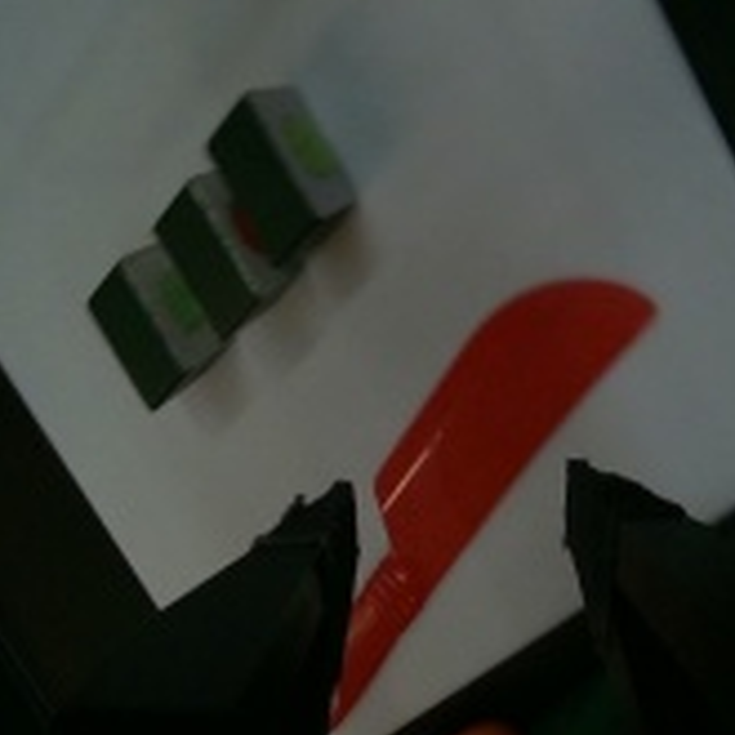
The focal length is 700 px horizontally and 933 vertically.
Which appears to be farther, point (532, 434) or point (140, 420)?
point (140, 420)

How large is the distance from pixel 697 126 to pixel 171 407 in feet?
0.679

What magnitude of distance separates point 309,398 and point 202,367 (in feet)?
0.132

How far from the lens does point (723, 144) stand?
0.661 ft

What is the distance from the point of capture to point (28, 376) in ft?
1.007

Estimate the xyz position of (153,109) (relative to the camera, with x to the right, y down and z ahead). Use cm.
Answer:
(-7.5, -6.8, 25.8)

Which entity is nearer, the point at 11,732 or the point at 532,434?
the point at 532,434

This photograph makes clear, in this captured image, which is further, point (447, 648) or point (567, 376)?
point (447, 648)

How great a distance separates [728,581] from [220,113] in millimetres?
209

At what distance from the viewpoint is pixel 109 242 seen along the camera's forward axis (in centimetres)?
27.8

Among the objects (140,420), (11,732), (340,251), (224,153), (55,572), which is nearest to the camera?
(224,153)

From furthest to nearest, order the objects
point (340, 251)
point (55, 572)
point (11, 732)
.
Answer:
point (11, 732)
point (55, 572)
point (340, 251)

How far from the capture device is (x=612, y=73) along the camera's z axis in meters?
0.207

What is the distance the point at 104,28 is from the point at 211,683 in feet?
0.737

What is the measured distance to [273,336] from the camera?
0.869ft

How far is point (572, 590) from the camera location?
0.251m

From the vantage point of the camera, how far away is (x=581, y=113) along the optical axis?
0.213m

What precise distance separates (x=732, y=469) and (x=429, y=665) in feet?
0.427

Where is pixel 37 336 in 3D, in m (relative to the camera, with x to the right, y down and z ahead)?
(-0.136, -0.009, 0.300)

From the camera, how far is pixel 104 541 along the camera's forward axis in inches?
12.49

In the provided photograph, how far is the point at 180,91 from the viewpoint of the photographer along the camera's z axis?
0.832 ft

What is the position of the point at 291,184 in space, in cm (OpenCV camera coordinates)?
(-2.2, -4.1, 21.6)

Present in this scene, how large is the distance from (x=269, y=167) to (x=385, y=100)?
0.043 metres
